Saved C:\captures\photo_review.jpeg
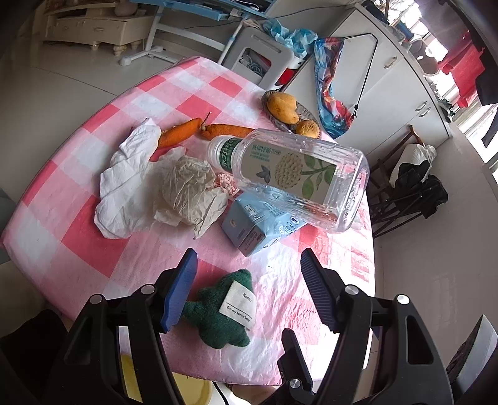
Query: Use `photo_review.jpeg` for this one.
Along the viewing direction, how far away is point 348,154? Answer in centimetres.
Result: roughly 11.5 cm
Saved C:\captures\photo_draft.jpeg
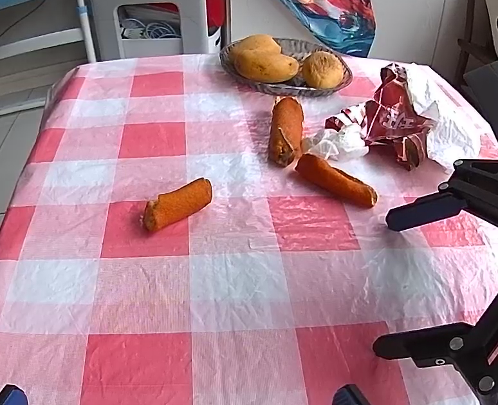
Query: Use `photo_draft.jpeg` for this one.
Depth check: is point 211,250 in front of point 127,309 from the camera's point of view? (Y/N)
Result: N
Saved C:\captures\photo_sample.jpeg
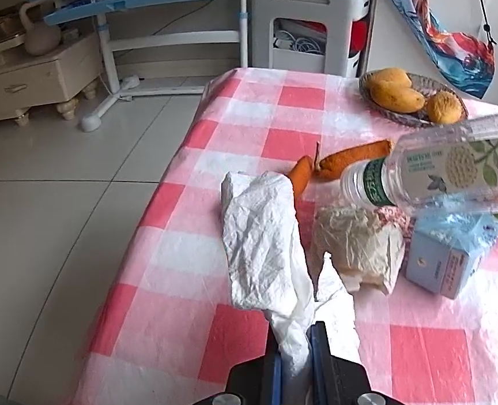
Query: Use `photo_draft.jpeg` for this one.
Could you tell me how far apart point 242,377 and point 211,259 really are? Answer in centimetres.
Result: roughly 11.4 cm
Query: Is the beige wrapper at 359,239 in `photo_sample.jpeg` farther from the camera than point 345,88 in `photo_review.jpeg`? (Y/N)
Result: N
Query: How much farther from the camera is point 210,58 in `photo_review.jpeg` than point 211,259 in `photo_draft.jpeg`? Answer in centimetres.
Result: 90.5 cm
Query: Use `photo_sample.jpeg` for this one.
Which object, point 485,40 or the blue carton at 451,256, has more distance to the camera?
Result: point 485,40
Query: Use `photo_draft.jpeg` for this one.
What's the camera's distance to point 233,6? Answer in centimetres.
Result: roughly 174.0 cm
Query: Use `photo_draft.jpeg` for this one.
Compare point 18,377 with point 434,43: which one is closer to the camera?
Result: point 18,377
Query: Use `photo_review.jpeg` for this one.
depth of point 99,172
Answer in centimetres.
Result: roughly 16.2 cm
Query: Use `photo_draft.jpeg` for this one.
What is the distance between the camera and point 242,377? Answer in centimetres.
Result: roughly 27.5 cm
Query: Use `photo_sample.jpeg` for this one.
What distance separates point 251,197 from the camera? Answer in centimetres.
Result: roughly 13.0 cm
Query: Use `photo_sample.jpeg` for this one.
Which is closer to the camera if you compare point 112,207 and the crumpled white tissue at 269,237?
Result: the crumpled white tissue at 269,237
